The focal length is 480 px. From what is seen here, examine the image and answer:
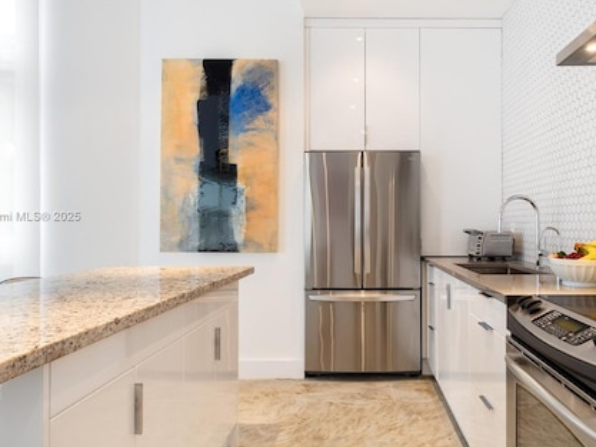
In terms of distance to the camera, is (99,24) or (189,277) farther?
(99,24)

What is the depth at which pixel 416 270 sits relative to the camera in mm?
3526

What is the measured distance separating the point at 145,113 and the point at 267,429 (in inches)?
99.7

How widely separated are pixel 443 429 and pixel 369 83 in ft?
8.27

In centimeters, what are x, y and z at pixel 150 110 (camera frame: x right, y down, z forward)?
(-113, -88, 392)

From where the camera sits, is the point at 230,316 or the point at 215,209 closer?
the point at 230,316

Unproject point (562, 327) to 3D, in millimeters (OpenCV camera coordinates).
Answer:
(717, 283, 1241)

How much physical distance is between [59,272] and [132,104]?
1380mm

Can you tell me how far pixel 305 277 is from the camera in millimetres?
3665

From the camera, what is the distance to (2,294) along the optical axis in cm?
168

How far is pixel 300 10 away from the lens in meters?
3.78

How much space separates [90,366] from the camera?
118 cm

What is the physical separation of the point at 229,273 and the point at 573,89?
1.97m

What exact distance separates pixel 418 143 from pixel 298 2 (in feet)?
4.79

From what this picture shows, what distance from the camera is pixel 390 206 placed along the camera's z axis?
3.51 metres

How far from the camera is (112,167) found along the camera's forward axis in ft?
12.8

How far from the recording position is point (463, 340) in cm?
231

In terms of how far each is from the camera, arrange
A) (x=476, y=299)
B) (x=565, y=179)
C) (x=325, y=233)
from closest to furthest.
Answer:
(x=476, y=299)
(x=565, y=179)
(x=325, y=233)

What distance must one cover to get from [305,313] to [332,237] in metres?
0.62

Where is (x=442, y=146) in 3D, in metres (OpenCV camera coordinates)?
(1.14, -0.61, 3.71)

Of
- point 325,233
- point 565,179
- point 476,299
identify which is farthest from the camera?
point 325,233

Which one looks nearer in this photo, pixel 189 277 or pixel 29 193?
pixel 189 277

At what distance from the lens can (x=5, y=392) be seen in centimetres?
98
